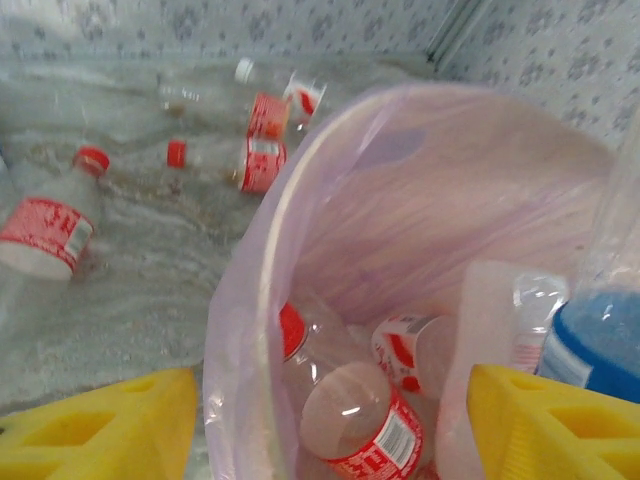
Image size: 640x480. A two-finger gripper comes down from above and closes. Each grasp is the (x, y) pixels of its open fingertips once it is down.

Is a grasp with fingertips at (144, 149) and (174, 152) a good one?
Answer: No

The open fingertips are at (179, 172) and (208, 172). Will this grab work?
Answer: No

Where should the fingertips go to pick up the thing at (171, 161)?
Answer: [[157, 163], [193, 169]]

